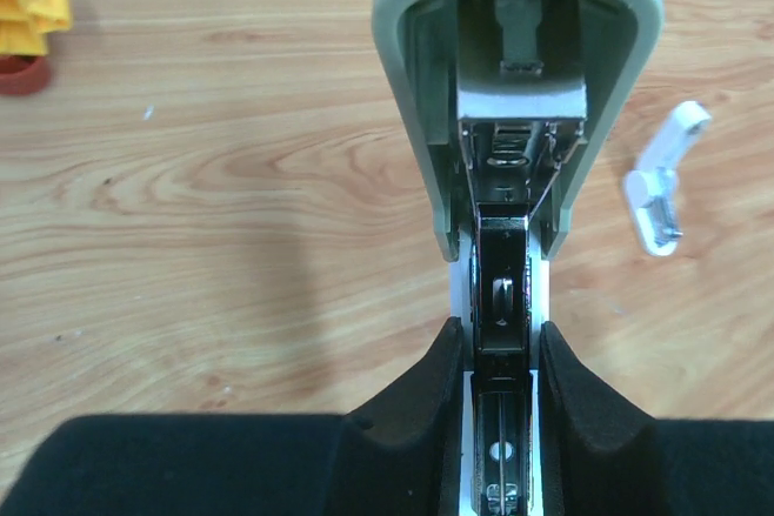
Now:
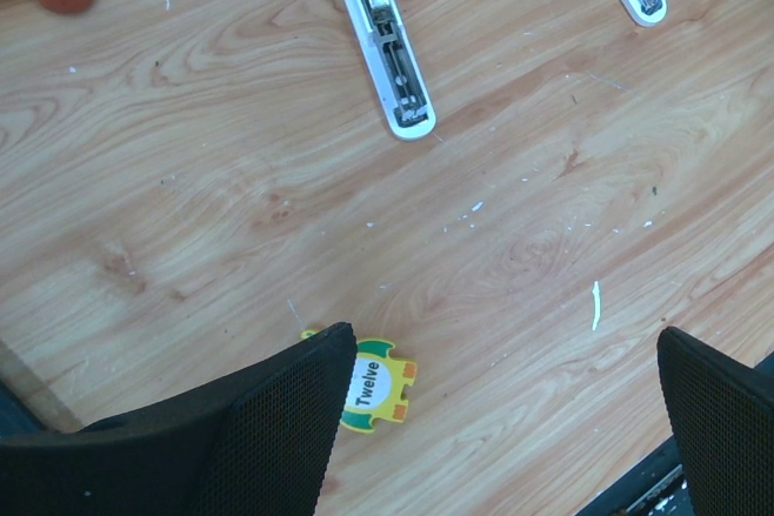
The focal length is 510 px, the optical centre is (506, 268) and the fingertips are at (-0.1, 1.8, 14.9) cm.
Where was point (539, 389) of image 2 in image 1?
out of view
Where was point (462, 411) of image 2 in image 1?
out of view
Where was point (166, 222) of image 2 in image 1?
[43, 396]
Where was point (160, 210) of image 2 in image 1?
[41, 377]
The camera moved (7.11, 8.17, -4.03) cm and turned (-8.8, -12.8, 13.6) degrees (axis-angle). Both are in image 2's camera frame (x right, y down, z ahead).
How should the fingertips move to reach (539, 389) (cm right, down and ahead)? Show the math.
Match in image 1: out of view, so can't triangulate
Depth: about 34.1 cm
Right of the camera = (x - centre x) * depth / focal length = (539 - 506) * 34.1 / 510 = 2.2 cm
Down from the camera = (y - centre y) * depth / focal length = (389 - 268) * 34.1 / 510 = 8.1 cm
From the fingertips = (right, down, depth) - fingertips = (2.2, 8.1, 34.1) - (-0.1, 1.8, 14.9) = (2.3, 6.3, 19.2) cm
Between the fingers? no
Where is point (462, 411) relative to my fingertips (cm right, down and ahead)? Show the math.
Match in image 1: out of view, so can't triangulate
Depth: about 32.8 cm
Right of the camera = (x - centre x) * depth / focal length = (462 - 506) * 32.8 / 510 = -2.8 cm
Down from the camera = (y - centre y) * depth / focal length = (411 - 268) * 32.8 / 510 = 9.2 cm
From the fingertips = (right, down, depth) - fingertips = (-2.8, 9.2, 32.8) - (-0.1, 1.8, 14.9) = (-2.7, 7.4, 17.9) cm
Between the fingers? no
